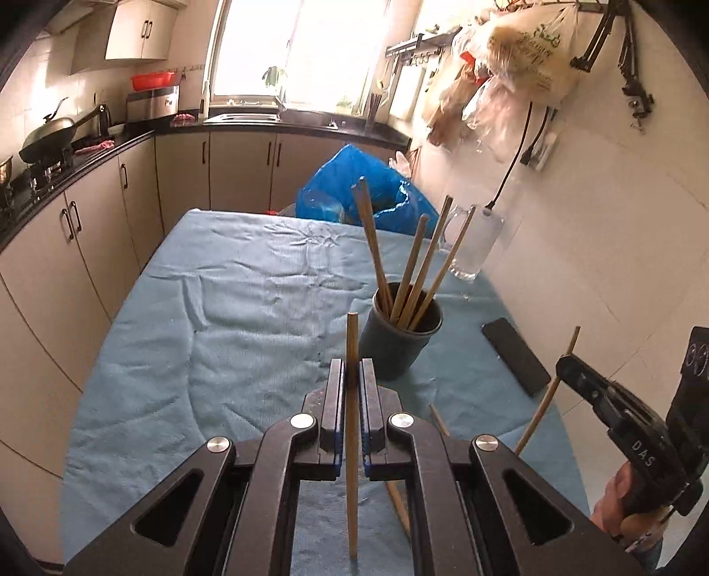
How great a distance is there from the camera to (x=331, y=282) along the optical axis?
449 millimetres

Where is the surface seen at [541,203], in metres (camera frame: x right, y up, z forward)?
(0.471, 0.231, 0.529)

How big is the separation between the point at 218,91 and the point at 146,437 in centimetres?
216.2

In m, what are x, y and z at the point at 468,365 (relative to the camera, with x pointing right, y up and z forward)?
(0.179, -0.106, 0.385)

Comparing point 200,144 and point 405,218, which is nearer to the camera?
point 405,218

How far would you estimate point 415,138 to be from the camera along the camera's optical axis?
123.5 centimetres

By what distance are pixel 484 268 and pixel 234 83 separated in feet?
6.568

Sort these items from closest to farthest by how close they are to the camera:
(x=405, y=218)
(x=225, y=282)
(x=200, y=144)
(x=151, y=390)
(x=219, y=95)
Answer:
(x=151, y=390) < (x=225, y=282) < (x=405, y=218) < (x=200, y=144) < (x=219, y=95)

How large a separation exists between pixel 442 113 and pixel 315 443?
1.079m

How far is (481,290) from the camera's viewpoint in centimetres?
54.6

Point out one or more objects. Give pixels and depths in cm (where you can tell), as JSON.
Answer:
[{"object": "dark round utensil cup", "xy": [398, 341], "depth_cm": 28.0}, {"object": "thin wooden chopstick", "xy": [352, 346]}, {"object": "light blue towel cloth", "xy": [231, 301], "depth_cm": 36.8}]

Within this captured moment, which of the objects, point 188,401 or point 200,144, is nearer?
point 188,401

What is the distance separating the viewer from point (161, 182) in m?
1.205

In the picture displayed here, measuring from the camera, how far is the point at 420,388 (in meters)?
0.337

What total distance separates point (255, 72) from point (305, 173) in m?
1.014

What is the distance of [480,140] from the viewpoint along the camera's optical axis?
23.60 inches

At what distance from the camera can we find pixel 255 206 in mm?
1445

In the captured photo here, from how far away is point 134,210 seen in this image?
3.357ft
